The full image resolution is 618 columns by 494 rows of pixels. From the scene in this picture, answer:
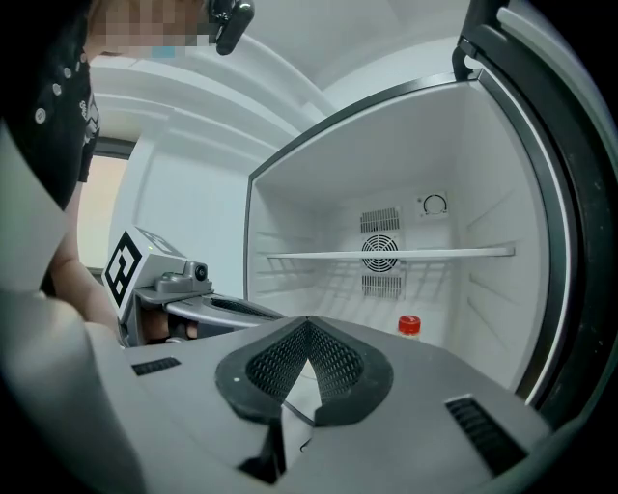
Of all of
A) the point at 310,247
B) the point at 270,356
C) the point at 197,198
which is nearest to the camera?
the point at 270,356

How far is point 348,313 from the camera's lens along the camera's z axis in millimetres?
346

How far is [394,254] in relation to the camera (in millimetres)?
135

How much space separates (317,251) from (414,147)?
12.73 inches

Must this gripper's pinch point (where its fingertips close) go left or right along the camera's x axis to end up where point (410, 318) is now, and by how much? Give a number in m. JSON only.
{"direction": "right", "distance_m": 0.141}

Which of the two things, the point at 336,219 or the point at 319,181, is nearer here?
the point at 319,181

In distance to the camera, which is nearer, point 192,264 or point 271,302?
point 192,264

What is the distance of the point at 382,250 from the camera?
0.972ft

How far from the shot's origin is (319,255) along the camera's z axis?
199 mm

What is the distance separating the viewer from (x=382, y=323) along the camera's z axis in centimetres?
28.8

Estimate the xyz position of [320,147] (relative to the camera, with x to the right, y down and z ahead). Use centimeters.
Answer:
(1.6, -13.9, 17.9)

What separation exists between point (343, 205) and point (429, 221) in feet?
0.67

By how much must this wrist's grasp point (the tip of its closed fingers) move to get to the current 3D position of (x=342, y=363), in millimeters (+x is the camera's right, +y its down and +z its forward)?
(25, 8, -44)

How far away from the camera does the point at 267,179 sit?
0.27 m

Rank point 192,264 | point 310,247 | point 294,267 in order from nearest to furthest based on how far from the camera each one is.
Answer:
point 192,264, point 294,267, point 310,247

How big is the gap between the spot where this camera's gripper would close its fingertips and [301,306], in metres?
0.28

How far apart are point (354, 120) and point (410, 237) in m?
0.24

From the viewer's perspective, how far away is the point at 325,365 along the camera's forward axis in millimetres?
76

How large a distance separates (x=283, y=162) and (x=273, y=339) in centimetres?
24.0

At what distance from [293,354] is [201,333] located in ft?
0.23

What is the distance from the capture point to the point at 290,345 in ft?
0.26

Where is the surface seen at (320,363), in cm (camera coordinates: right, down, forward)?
(0.8, 7.8, 8.1)

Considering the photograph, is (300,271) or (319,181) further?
(300,271)

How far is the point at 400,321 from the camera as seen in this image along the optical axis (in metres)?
0.16

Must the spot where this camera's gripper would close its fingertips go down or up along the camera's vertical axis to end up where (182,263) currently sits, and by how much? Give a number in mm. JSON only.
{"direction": "up", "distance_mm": 34}

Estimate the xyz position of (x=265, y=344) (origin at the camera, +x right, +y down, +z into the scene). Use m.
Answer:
(-0.022, 0.049, 0.063)

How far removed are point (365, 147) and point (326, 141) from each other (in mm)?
54
